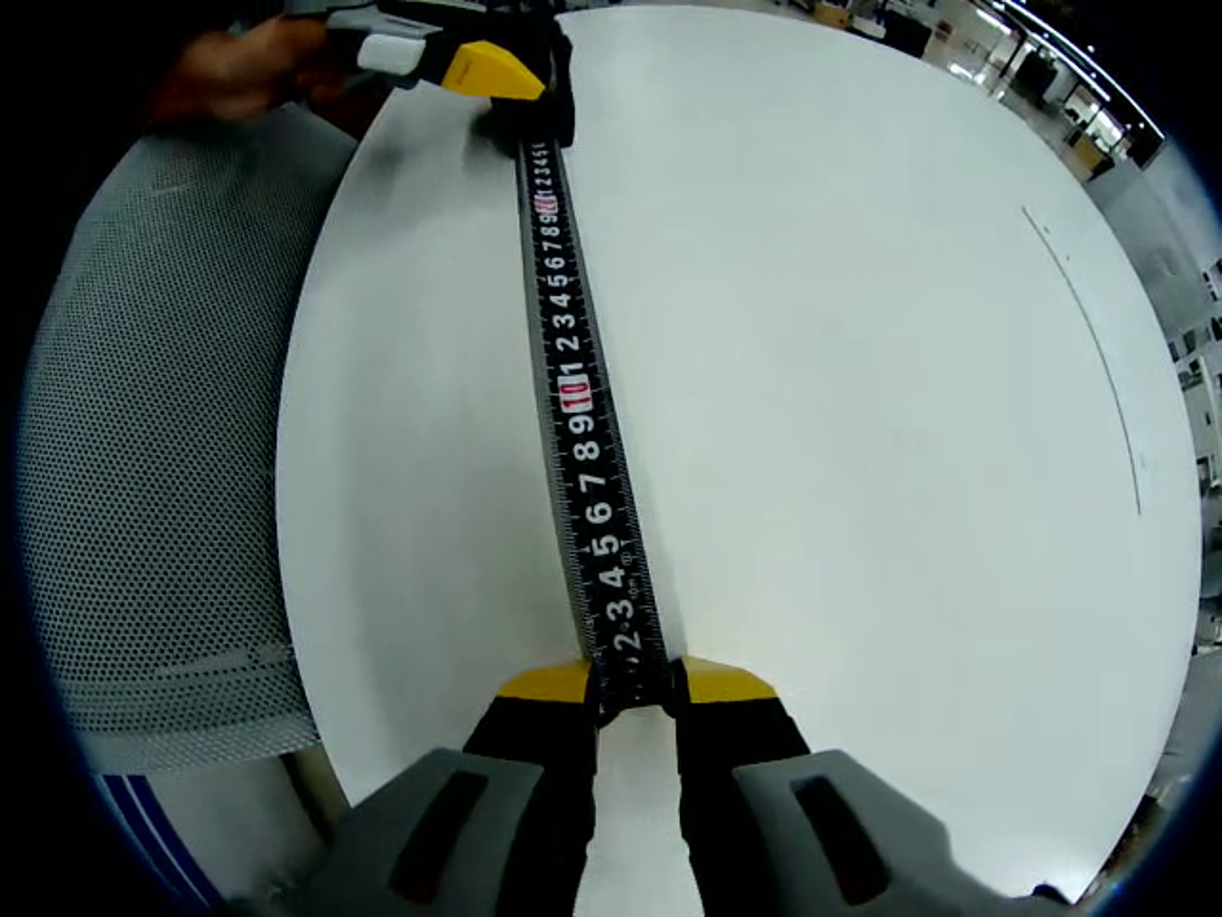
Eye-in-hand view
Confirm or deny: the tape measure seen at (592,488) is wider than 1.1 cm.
yes
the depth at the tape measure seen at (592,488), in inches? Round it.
Maybe 5 in.
